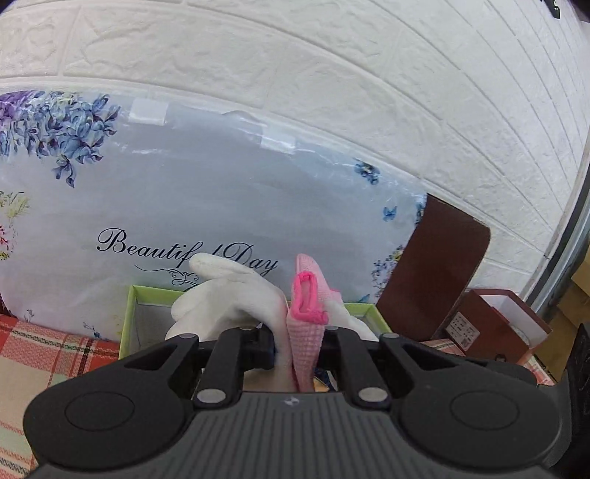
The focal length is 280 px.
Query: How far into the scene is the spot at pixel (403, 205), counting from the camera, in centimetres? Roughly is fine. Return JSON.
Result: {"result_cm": 28}
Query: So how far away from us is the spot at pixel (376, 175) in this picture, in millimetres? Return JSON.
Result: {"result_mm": 254}
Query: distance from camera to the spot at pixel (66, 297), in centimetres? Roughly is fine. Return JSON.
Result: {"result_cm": 21}
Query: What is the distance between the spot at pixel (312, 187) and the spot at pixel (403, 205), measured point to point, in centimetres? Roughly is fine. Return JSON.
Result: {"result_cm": 11}
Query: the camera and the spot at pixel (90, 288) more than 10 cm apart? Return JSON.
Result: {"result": true}
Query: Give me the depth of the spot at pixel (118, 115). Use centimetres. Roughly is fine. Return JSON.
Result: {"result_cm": 16}
